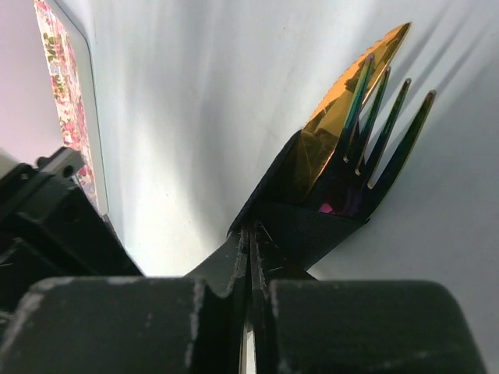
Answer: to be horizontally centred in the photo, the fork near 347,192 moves left.
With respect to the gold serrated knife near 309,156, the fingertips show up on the left side of the frame.
